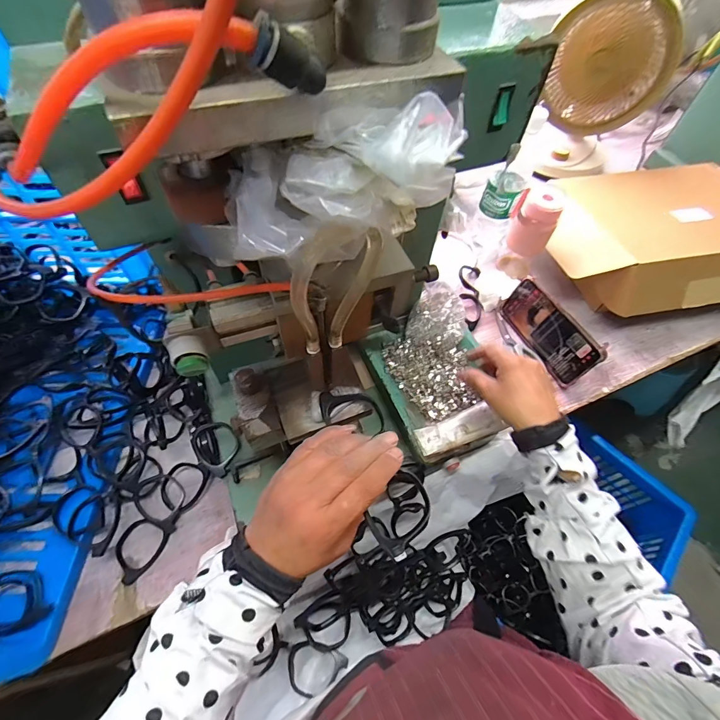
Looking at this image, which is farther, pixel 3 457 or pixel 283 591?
pixel 3 457

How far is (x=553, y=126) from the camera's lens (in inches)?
32.90

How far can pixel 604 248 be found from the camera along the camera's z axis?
593 millimetres

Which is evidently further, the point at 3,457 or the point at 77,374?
the point at 77,374

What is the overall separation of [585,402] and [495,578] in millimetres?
464

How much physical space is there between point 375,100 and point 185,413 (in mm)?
466

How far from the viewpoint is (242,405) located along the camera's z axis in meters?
0.317

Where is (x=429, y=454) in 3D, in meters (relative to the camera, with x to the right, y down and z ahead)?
(0.078, 0.107, 0.424)

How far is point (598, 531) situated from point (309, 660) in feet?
1.115

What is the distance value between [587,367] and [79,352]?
71.2 centimetres

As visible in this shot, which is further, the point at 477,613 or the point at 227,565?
the point at 477,613

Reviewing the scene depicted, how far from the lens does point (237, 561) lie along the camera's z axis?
27.1 centimetres

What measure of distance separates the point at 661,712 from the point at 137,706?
313 mm

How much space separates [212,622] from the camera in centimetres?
25.4

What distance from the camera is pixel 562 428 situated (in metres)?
0.358

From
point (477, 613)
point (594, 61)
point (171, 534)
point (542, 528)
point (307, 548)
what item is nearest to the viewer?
point (307, 548)

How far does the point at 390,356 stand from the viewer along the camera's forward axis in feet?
1.636

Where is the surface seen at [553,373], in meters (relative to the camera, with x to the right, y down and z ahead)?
(0.296, 0.021, 0.572)

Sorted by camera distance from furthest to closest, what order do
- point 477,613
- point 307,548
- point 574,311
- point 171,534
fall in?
point 574,311, point 477,613, point 171,534, point 307,548

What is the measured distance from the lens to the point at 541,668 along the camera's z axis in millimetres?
251

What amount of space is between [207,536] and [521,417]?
0.373 metres

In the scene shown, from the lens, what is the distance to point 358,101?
14.0 centimetres

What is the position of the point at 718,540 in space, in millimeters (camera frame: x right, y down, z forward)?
(1159, 582, 1211)
